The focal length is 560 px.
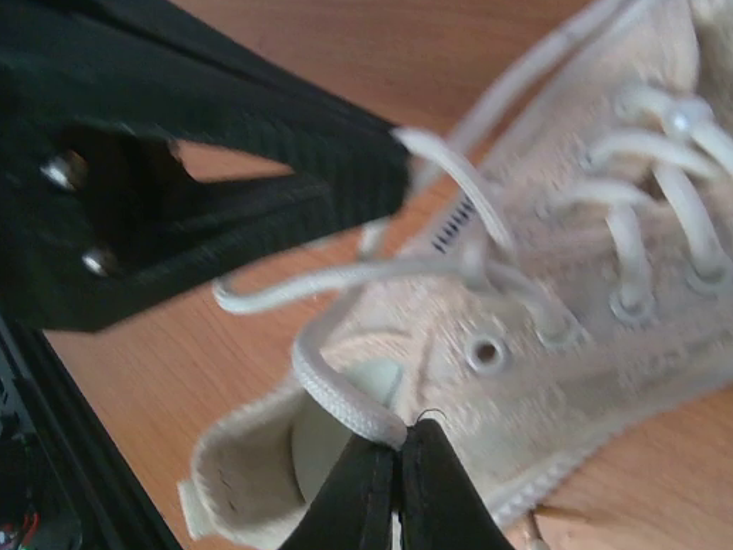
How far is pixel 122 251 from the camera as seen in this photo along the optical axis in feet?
0.388

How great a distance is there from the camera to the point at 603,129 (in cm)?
13.1

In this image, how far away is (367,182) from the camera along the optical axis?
109 mm

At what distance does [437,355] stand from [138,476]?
27.9cm

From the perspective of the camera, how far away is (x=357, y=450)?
0.259ft

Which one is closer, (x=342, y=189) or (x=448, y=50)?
(x=342, y=189)

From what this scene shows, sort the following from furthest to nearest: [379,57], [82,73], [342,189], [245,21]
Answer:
1. [245,21]
2. [379,57]
3. [342,189]
4. [82,73]

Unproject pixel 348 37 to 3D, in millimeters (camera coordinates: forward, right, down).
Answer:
(271, -9, -118)

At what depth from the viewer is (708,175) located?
0.110 metres

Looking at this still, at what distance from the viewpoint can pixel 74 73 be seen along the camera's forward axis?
0.089m

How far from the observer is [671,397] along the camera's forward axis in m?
0.114

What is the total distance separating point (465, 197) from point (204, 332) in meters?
0.208

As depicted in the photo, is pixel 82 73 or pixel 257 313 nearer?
pixel 82 73

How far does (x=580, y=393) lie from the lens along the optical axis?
116mm

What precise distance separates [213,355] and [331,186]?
0.218 meters

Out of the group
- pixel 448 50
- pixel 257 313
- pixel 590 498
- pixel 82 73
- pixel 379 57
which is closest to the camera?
pixel 82 73

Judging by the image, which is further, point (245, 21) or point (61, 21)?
point (245, 21)

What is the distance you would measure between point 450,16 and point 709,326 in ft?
0.572

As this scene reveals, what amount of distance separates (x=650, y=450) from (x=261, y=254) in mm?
124

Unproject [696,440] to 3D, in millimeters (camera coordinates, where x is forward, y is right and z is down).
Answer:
(150, 91, 46)

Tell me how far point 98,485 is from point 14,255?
0.314 meters

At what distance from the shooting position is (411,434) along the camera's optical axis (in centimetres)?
8.4

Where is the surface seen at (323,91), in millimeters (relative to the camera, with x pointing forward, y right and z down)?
(113, -9, -38)
